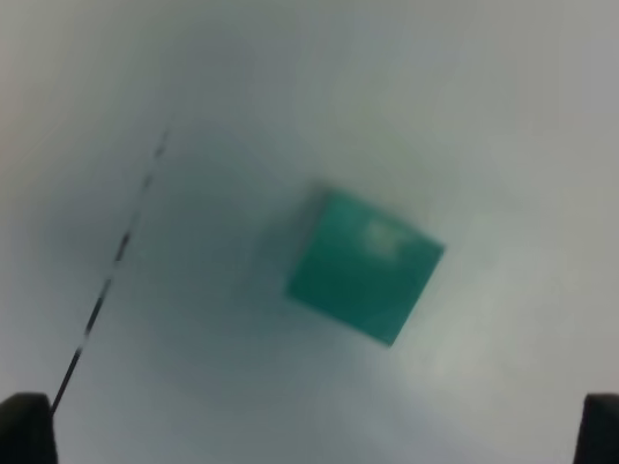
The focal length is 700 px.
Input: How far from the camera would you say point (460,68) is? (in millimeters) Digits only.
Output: 270
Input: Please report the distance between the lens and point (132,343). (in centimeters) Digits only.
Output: 27.3
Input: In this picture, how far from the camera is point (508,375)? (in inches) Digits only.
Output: 10.7
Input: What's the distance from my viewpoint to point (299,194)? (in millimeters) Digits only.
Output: 271
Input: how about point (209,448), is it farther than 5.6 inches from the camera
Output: yes
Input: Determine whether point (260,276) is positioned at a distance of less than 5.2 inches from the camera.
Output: no
